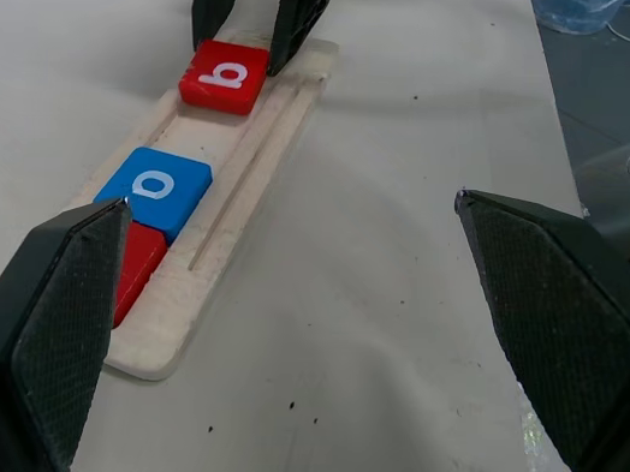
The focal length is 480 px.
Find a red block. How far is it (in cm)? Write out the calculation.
Position in the image: (224, 78)
Edge pixels: (188, 69), (262, 84)
Apparent span = √((262 - 188)² + (84 - 69)²) = 76 px
Physical span ≈ 3.3 cm
Depth = focal length × physical span / apparent span = 480 × 3.3 / 76 = 20.8 cm
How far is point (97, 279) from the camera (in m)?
0.084
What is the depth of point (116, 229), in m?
0.095
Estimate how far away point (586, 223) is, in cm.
7.5
